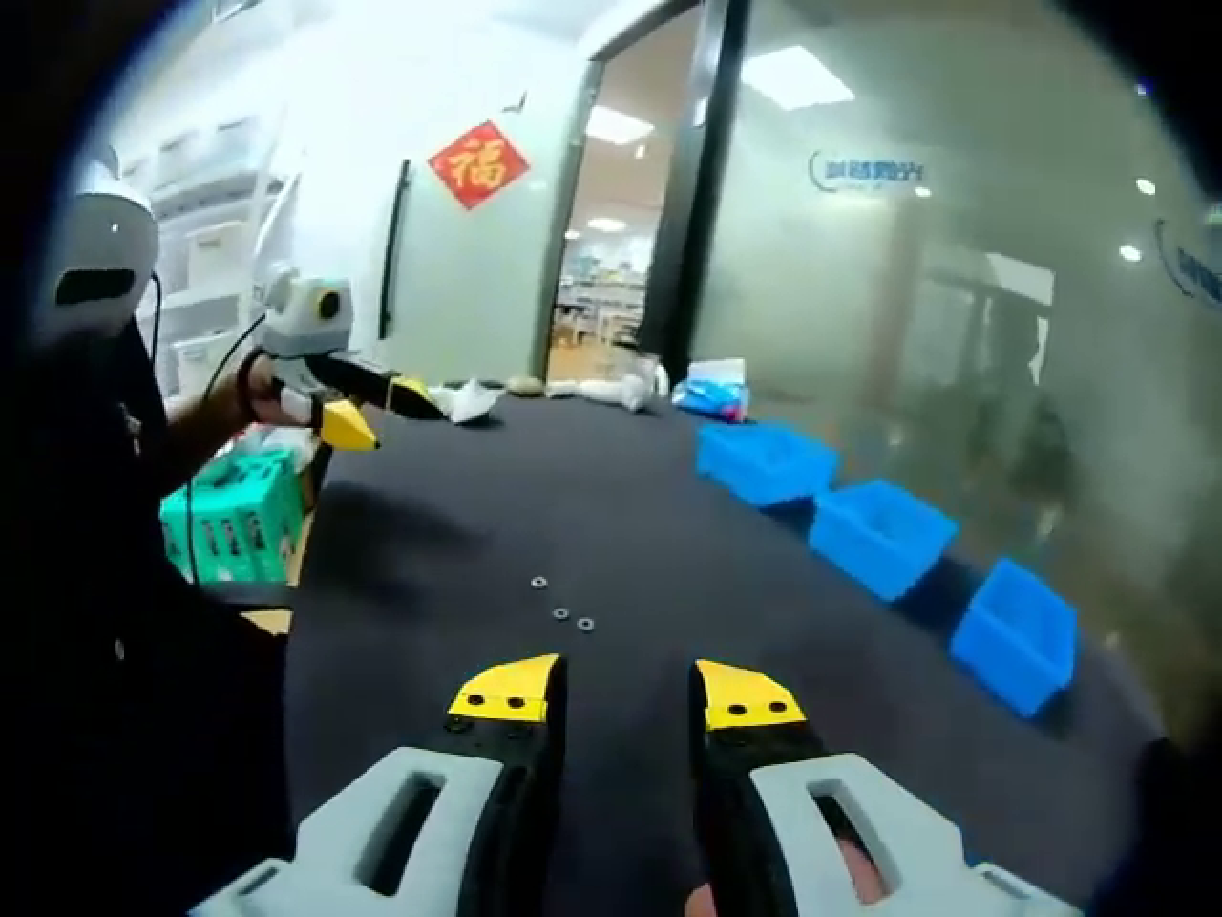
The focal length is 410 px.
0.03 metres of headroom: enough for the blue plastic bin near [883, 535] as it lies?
no
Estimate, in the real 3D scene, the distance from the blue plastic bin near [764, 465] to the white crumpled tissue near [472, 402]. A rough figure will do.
0.37 metres
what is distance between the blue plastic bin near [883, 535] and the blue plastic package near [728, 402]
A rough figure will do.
0.45 metres
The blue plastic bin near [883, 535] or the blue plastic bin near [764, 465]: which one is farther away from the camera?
the blue plastic bin near [764, 465]
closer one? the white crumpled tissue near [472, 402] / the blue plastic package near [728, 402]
the white crumpled tissue
